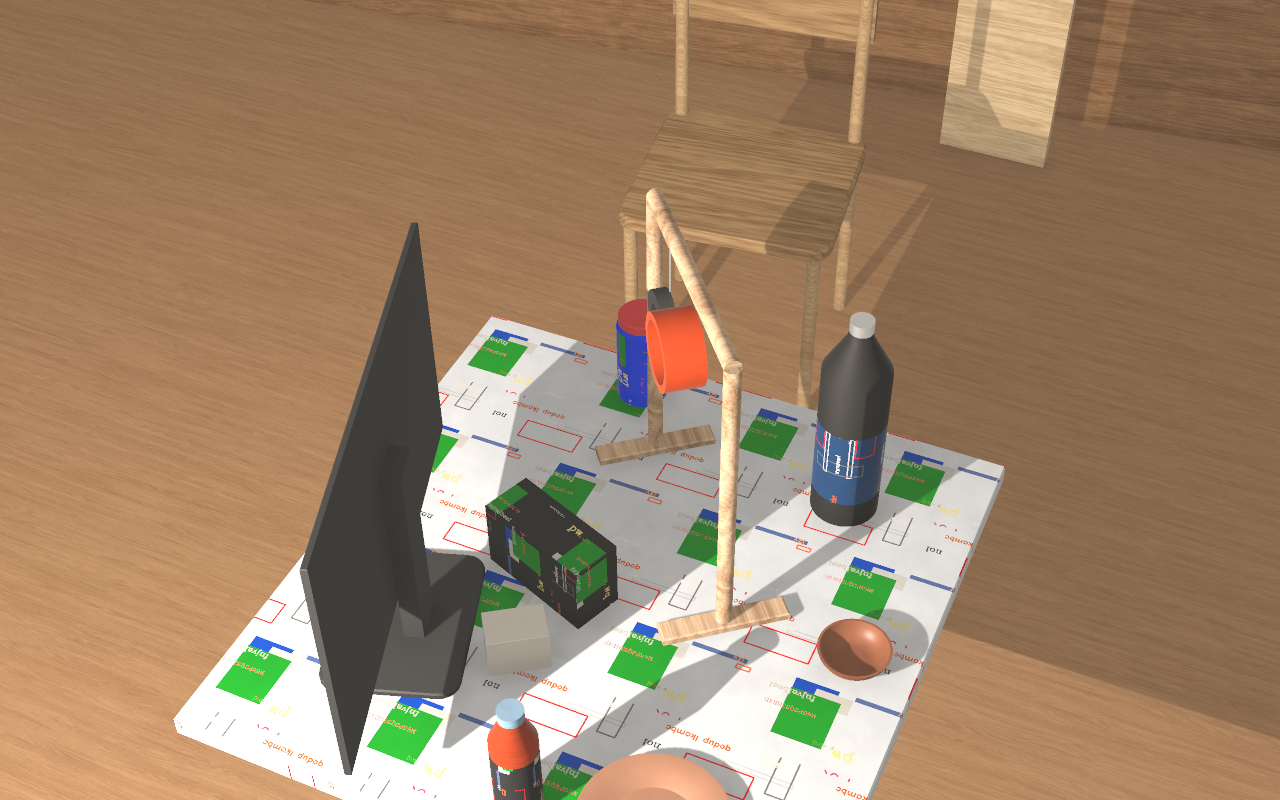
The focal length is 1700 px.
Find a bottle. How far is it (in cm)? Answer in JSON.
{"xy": [851, 426], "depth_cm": 206.6}
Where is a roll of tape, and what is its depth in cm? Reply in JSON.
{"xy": [676, 349], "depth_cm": 188.3}
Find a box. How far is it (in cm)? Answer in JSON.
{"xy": [516, 639], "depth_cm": 198.4}
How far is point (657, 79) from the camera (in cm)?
462.1
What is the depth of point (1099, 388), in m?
3.710
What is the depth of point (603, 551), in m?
2.028
